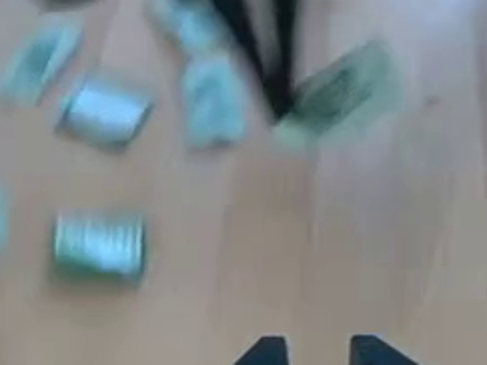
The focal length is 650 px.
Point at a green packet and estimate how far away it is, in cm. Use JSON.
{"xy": [99, 237], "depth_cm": 34.6}
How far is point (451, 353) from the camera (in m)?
0.32
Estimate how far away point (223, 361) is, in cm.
31.6
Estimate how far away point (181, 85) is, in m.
0.40
